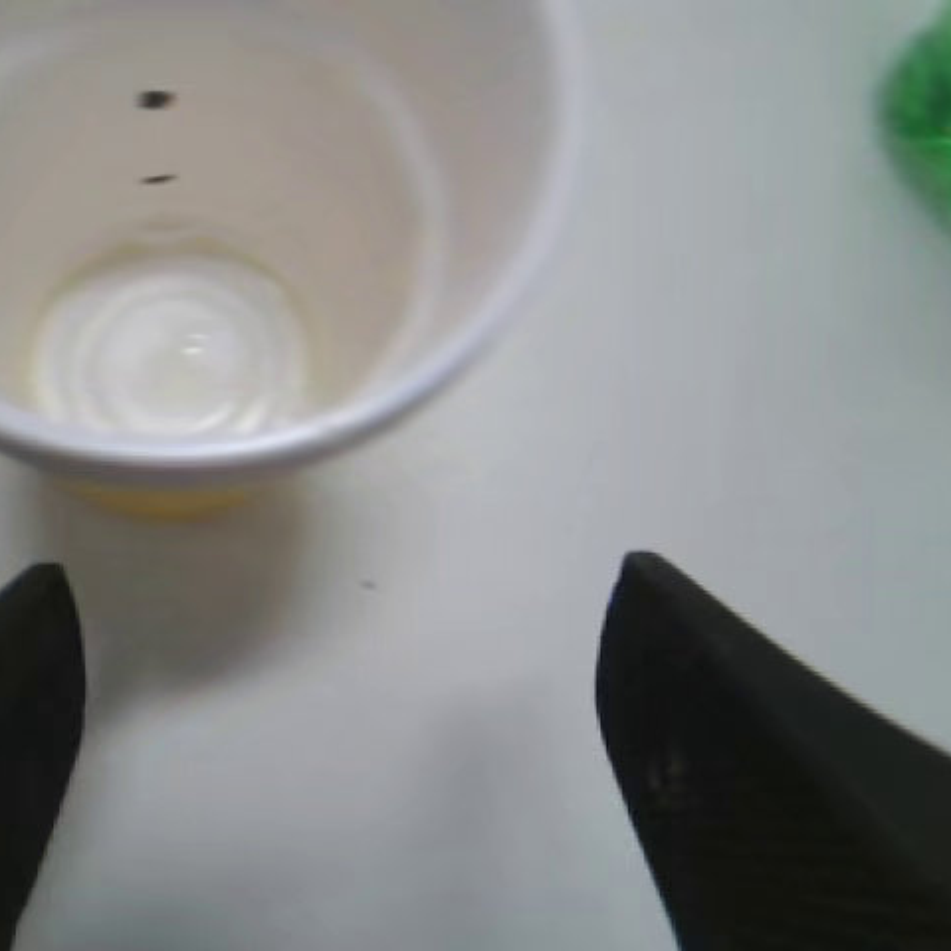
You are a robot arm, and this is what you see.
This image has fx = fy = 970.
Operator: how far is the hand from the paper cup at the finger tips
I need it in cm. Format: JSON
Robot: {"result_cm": 7.2}
